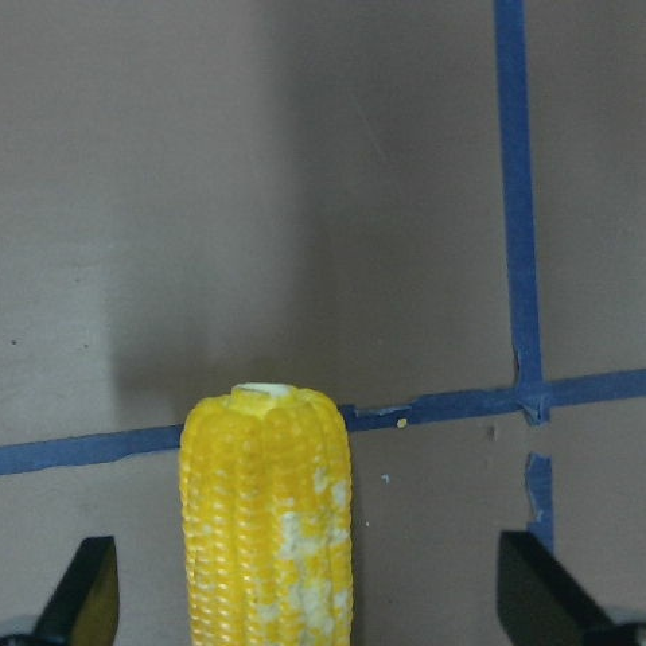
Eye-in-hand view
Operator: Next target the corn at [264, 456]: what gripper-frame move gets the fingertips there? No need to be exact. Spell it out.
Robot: Left ten millimetres, up twenty millimetres, forward fourteen millimetres.
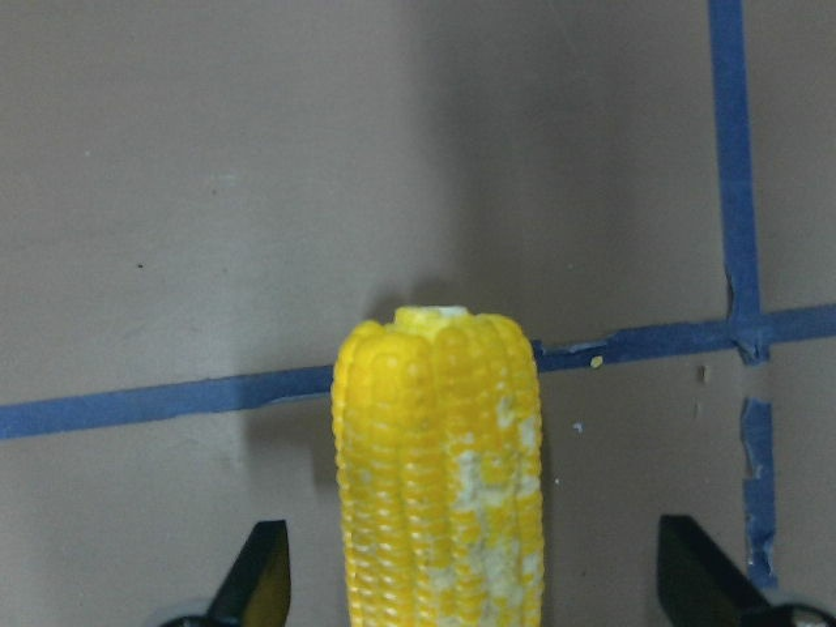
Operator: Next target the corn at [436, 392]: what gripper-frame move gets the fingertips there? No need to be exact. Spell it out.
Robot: Left nine millimetres, up forty-three millimetres, back twenty-two millimetres.
